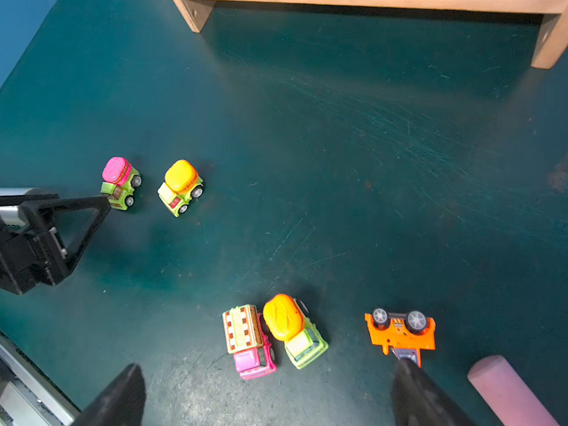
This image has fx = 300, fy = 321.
If the gripper were directly over the pink handle but should be over the orange vehicle, which way should it shift to correct the error, left or right?
Answer:
left
Relative to the pink handle, is a rightward gripper move in the camera view a move away from or toward it?
Answer:
toward
If the orange vehicle slid a bit rightward in the camera's view, would the room between it and the gripper become smaller or larger?
Answer:
larger
Treated as a south-up map, would the orange vehicle lie to the north of the pink handle?
Answer:
no
